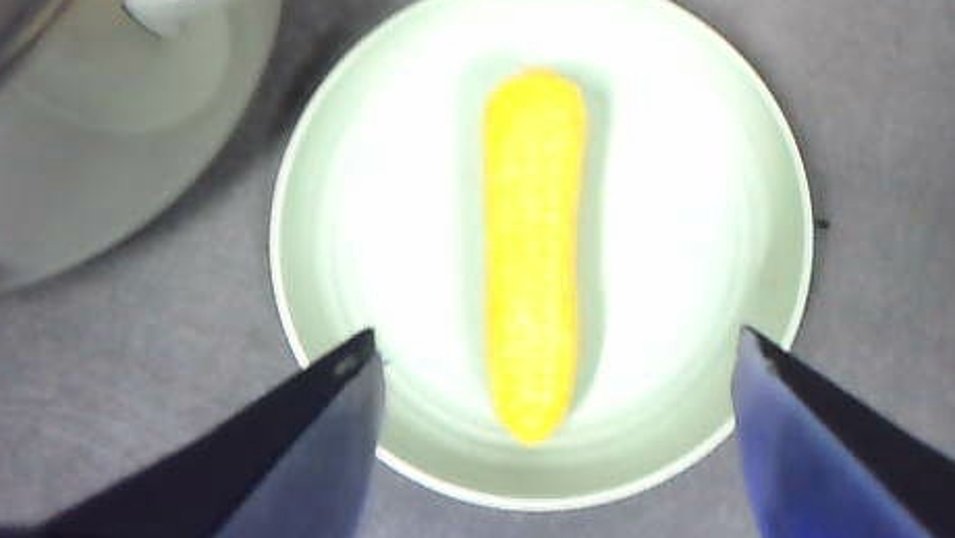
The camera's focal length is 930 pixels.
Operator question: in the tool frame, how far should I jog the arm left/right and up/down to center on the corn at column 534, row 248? 0.9 centimetres left / 7.2 centimetres down.
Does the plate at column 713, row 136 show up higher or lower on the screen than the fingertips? Higher.
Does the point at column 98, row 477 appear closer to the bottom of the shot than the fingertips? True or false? True.
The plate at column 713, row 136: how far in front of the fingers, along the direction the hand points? Roughly 23.6 centimetres.
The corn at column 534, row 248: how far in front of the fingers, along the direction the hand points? Roughly 18.3 centimetres.
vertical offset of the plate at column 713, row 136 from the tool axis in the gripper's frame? 4.9 centimetres down.
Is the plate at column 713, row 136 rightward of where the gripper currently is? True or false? True.
